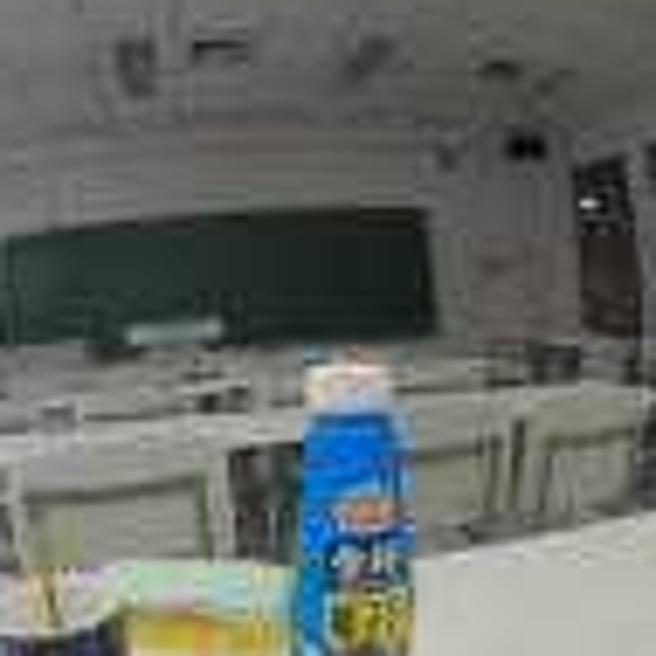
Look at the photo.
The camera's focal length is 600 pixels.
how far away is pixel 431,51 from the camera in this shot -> 446.6 centimeters
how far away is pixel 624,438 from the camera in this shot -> 141.7 centimeters
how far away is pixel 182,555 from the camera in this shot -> 113.5 centimeters
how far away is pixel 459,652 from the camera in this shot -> 38.4 centimeters
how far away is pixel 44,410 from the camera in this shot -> 203.3 centimeters
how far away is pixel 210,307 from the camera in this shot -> 603.3 centimeters
